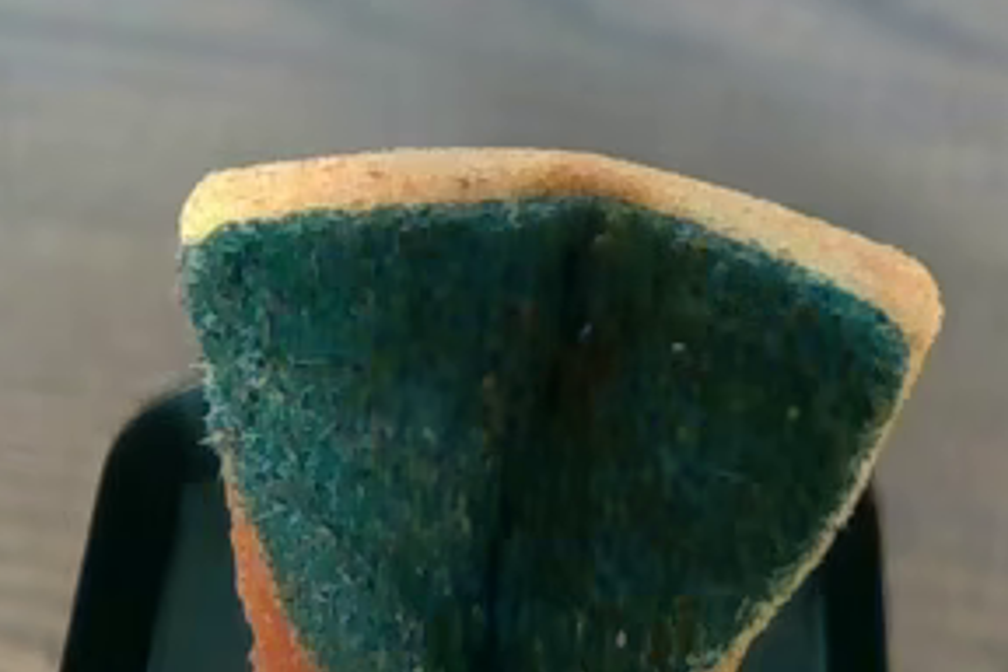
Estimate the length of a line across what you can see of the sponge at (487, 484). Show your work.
True size ≈ 4.5 cm
Edge pixels: (229, 484), (859, 484)
Size in pixels = 859 − 229 = 630 px
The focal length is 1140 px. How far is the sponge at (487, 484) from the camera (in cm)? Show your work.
Distance from the camera = focal length × true size ÷ size in pixels = 1140 × 4.5 ÷ 630 = 8.1 cm
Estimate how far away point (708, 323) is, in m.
0.077
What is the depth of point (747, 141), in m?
0.358
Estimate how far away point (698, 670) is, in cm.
8.4
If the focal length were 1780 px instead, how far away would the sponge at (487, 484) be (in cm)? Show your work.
Distance from the camera = focal length × true size ÷ size in pixels = 1780 × 4.5 ÷ 630 = 12.7 cm
